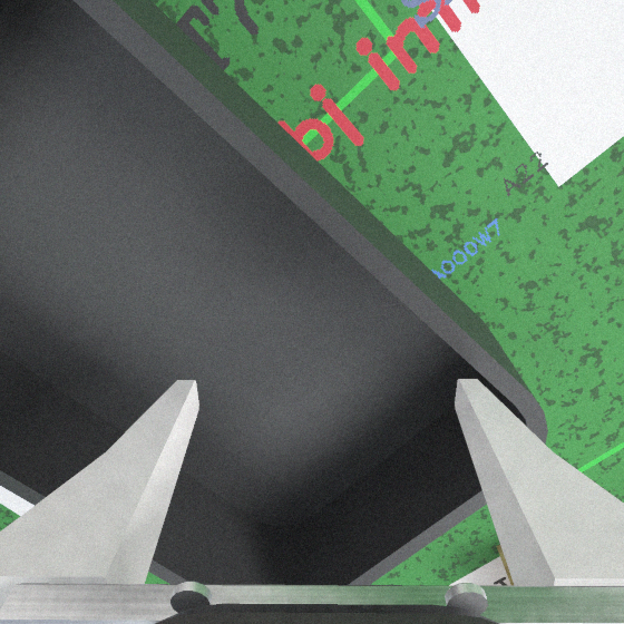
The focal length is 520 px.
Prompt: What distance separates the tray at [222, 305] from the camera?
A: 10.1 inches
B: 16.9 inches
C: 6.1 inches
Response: C

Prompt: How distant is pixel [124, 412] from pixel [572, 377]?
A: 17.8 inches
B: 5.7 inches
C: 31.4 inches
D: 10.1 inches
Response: B

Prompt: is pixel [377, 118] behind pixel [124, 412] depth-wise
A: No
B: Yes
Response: A

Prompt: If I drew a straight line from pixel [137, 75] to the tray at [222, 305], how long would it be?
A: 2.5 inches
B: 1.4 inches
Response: A

